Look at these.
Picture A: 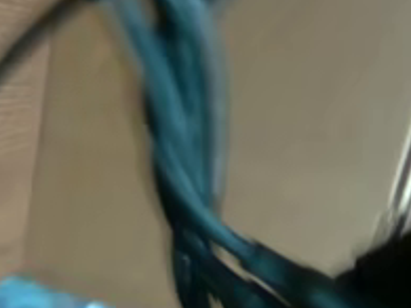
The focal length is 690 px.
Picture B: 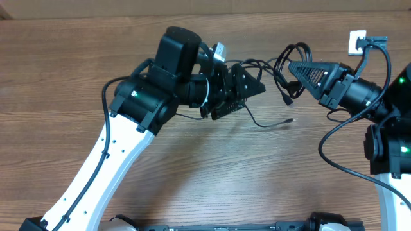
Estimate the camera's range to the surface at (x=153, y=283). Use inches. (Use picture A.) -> 34.7
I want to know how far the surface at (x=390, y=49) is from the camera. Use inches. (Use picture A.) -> 30.8
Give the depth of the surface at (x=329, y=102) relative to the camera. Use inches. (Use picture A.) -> 31.6
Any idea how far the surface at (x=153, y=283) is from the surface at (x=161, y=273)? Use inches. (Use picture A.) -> 0.7
